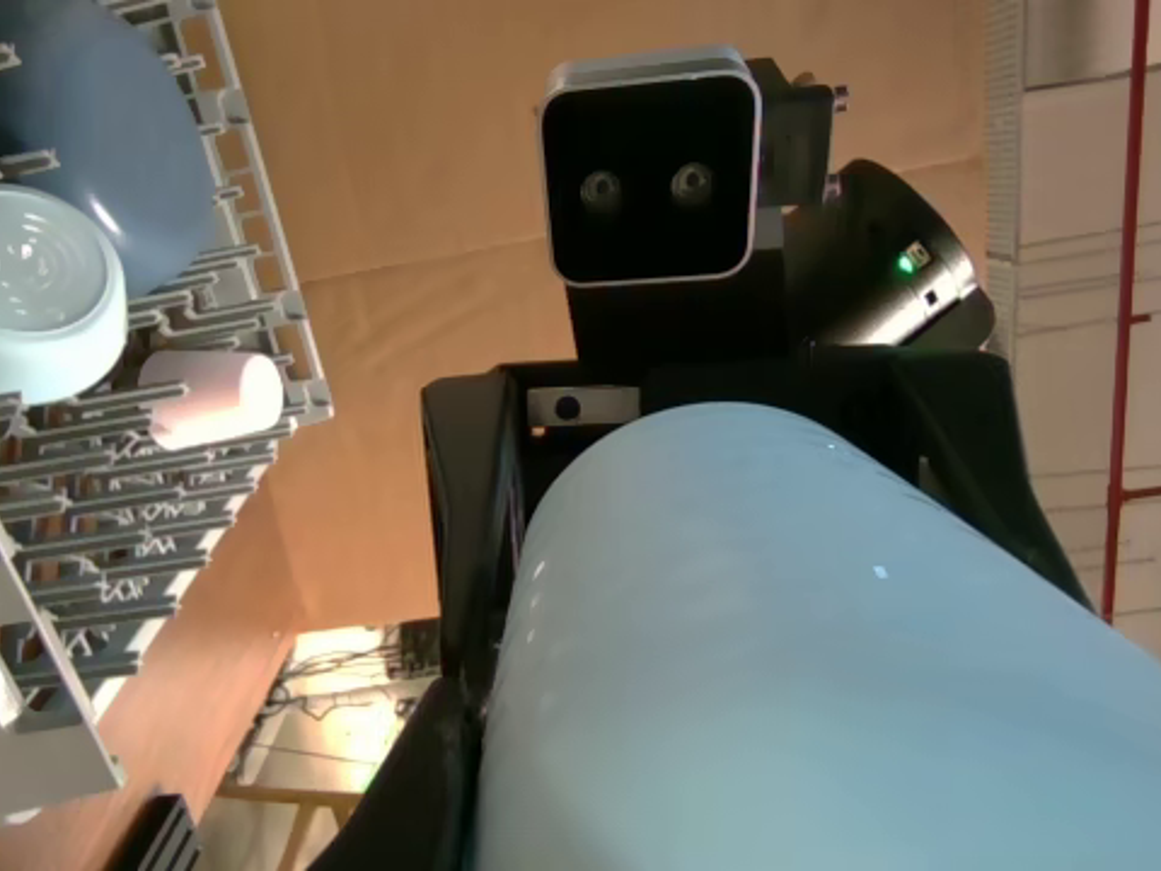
The real-world width of the pink cup is close to 4 inches.
Out of the dark-blue bowl at (100,122) and the pink cup, the one further from the camera is the pink cup.
Judging by eye, the white bowl at (18,289) is 15 inches from the camera.
